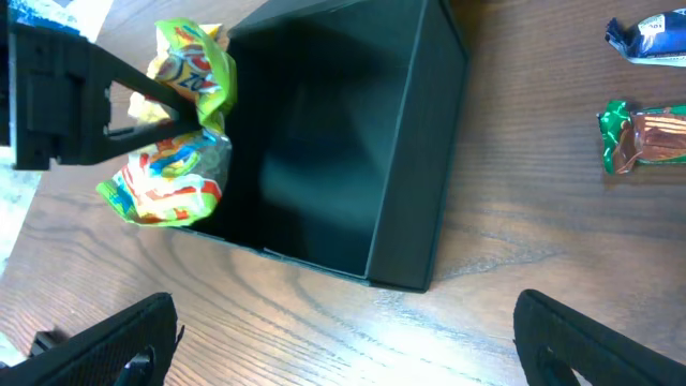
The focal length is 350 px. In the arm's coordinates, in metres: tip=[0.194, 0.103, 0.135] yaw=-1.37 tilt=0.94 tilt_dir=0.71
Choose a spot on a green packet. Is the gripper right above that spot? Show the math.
Green packet: pixel (644, 133)
Where the gripper would land: (475, 320)
Error right in the image ≈ 0.098 m
Error up in the image ≈ 0.088 m
Image right, in the arm's axes = (cos(yaw), sin(yaw)) = (cos(-1.37), sin(-1.37)) = (0.199, -0.980)
Image up, in the arm's axes = (-sin(yaw), cos(yaw)) = (0.980, 0.199)
Move = error right * image right + error up * image up = 0.098 * (0.199, -0.980) + 0.088 * (0.980, 0.199) = (0.106, -0.079) m
Target = tip + move = (0.194, 0.103) + (0.106, -0.079) = (0.300, 0.024) m
Distance to move = sqrt(0.106^2 + (-0.079)^2) = 0.132 m
Lined up (within 0.02 m)? 0.132 >= 0.02, so no
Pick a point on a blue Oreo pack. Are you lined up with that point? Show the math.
Blue Oreo pack: pixel (649, 43)
Where the gripper would land: (475, 320)
Error right in the image ≈ 0.109 m
Error up in the image ≈ 0.136 m
Image right, in the arm's axes = (cos(yaw), sin(yaw)) = (cos(-1.37), sin(-1.37)) = (0.199, -0.980)
Image up, in the arm's axes = (-sin(yaw), cos(yaw)) = (0.980, 0.199)
Move = error right * image right + error up * image up = 0.109 * (0.199, -0.980) + 0.136 * (0.980, 0.199) = (0.155, -0.080) m
Target = tip + move = (0.194, 0.103) + (0.155, -0.080) = (0.349, 0.023) m
Distance to move = sqrt(0.155^2 + (-0.080)^2) = 0.174 m
Lined up (within 0.02 m)? 0.174 >= 0.02, so no
